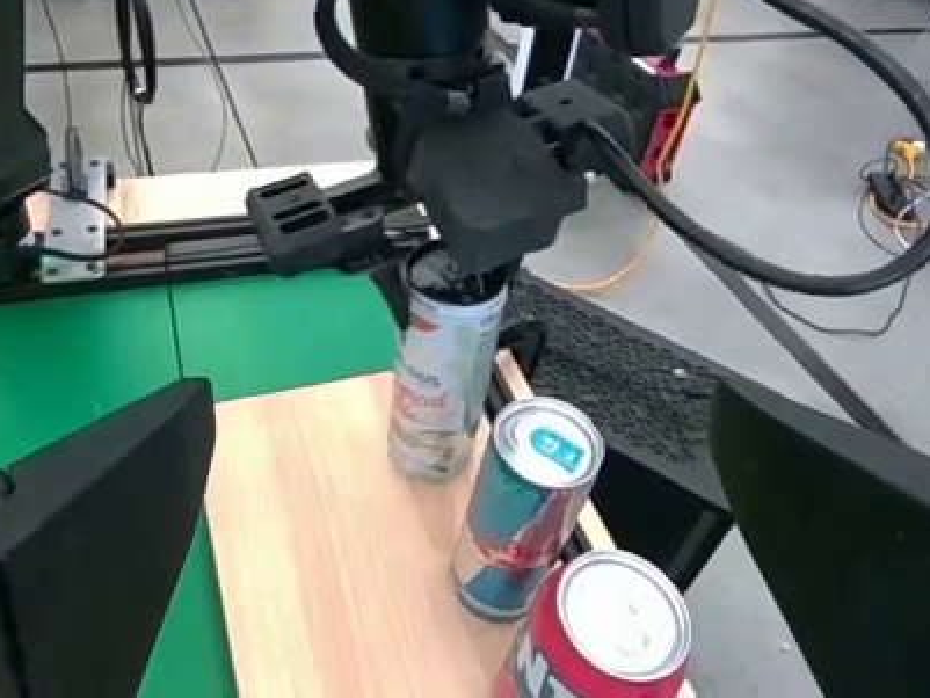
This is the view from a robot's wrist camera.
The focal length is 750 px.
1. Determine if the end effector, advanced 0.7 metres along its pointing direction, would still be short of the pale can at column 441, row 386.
no
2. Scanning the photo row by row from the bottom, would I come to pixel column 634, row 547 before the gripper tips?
Yes.
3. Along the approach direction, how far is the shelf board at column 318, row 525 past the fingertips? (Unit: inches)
Approx. 11.0 inches.
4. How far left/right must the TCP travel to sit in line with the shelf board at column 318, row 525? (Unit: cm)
That's 5.7 centimetres to the left.
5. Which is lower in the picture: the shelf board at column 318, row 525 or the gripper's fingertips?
In the picture, the shelf board at column 318, row 525 appears lower than the gripper's fingertips.
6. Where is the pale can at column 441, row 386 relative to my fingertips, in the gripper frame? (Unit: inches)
Move 0.6 inches to the right, 5.7 inches down and 10.8 inches forward.
